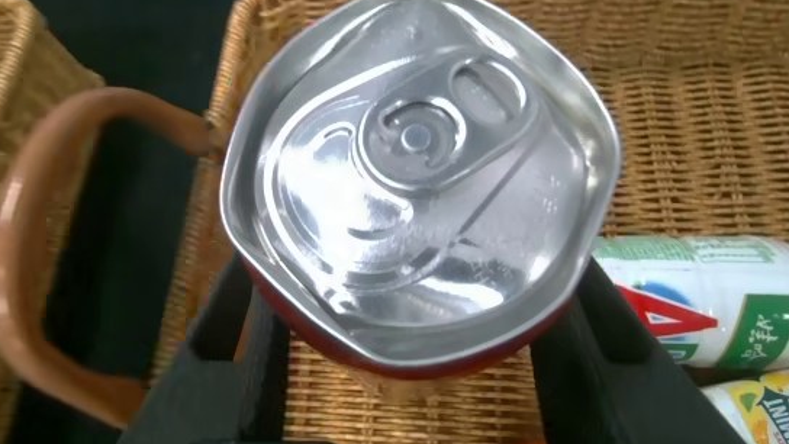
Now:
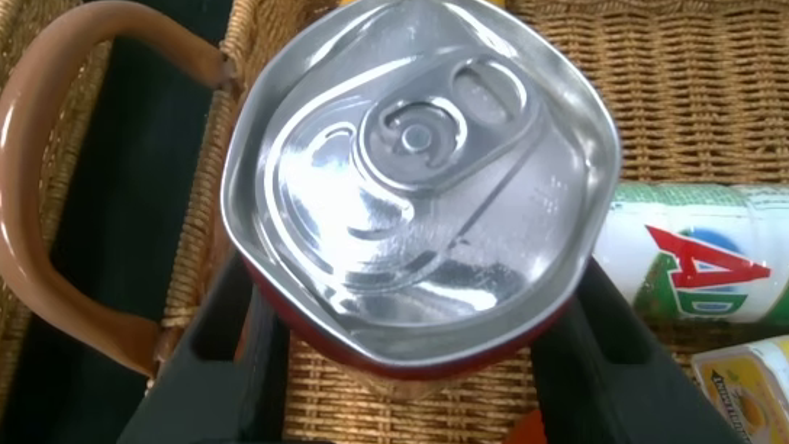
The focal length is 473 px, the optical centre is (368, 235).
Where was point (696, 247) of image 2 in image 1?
[648, 300]
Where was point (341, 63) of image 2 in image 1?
moved
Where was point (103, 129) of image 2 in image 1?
[98, 183]
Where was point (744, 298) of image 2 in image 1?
[696, 346]
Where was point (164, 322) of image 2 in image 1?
[150, 382]
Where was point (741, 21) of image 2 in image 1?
[696, 73]
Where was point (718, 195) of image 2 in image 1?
[668, 249]
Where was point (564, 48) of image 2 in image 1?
hidden
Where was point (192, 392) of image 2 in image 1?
on the gripper
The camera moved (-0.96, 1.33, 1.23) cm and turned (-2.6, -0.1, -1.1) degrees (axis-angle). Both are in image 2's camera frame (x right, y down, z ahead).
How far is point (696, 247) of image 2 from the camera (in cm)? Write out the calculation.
Same point in image 1: (648, 300)
Lens distortion: small
With the camera's turn undone = (648, 300) rotated by (2.6, 0.1, 1.1) degrees = (647, 284)
Disparity in x = 647 − 696 = -49 px
Pixels from centre = 647 − 368 = 279 px
Depth = (focal length × move right − pixels from centre × move ahead) ÷ disparity = (473 × (-0.96) − 279 × 1.23) ÷ (-49) = (-454.08 − 343.17) ÷ (-49) = -797.25 ÷ (-49) = 16.3 cm
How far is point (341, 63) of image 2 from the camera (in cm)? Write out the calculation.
Same point in image 1: it moved, so can't triangulate
Estimated depth ≈ 9.5 cm
